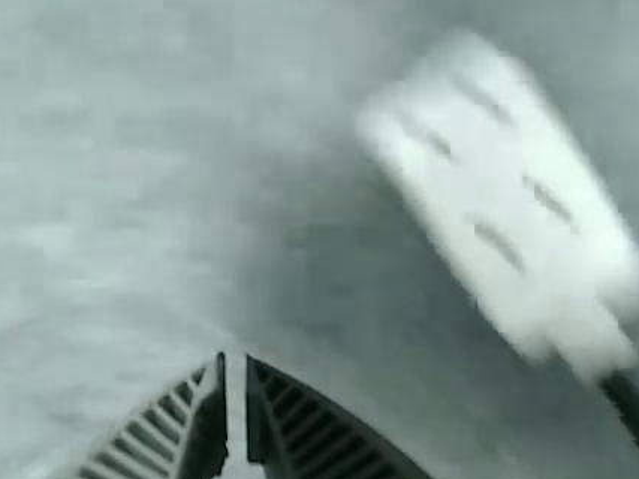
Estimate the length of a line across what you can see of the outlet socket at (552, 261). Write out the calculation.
Physical size ≈ 6.7 cm
Edge pixels: (417, 65), (625, 367)
Apparent size = √((625 − 417)² + (367 − 65)²) = 367 px
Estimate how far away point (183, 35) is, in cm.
14.1
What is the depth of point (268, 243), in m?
0.14
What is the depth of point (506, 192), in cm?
11.0
